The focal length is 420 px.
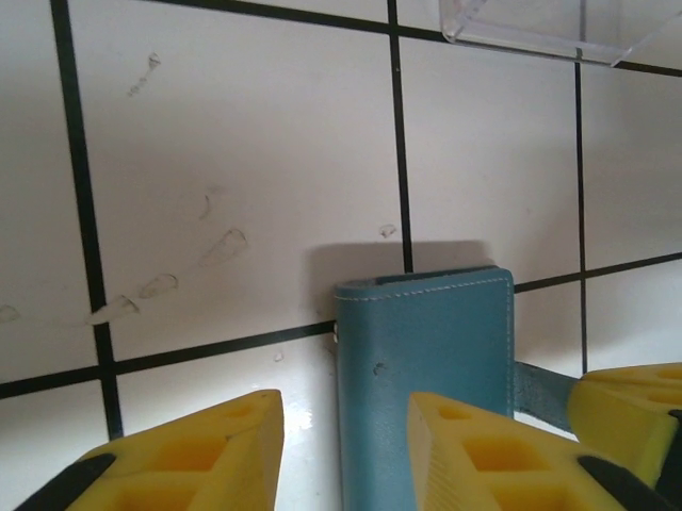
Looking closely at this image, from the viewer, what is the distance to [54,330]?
0.351 feet

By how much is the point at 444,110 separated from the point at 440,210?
1.48 inches

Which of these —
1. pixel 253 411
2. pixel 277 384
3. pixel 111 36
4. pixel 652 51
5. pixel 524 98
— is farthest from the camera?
pixel 652 51

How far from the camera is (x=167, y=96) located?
116mm

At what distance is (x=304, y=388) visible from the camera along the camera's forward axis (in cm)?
13.9

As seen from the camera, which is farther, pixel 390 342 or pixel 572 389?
pixel 572 389

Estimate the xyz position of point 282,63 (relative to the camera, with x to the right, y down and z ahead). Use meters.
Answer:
(-0.017, -0.060, 0.130)

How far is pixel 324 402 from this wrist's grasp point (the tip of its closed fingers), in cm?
5.1

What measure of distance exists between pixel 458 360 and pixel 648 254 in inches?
6.04

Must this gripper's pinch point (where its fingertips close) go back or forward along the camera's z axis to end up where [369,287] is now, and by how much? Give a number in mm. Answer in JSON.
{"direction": "forward", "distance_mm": 33}

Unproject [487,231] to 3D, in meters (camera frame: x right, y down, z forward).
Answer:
(0.060, -0.011, 0.171)

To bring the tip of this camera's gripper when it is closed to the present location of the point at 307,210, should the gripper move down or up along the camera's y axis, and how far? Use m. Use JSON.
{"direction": "up", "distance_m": 0.050}

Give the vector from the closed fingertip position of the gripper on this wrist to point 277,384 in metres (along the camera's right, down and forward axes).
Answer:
(-0.021, 0.006, 0.041)

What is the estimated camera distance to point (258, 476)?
0.071m

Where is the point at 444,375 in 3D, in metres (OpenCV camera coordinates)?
(0.035, 0.039, 0.138)

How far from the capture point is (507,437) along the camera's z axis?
7.0 centimetres

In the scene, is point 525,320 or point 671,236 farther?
point 671,236

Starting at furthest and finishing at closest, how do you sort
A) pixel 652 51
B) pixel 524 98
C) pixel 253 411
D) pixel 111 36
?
1. pixel 652 51
2. pixel 524 98
3. pixel 111 36
4. pixel 253 411

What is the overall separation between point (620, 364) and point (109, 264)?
0.784ft

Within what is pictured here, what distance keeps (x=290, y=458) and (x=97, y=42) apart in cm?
13.4

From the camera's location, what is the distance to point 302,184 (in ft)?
0.443

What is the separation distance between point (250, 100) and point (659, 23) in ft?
0.731

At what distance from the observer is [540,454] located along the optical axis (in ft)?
0.212

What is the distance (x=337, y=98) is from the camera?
139 mm

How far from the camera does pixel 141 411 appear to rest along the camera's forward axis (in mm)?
117

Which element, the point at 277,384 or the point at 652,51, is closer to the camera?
the point at 277,384

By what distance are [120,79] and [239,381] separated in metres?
0.092
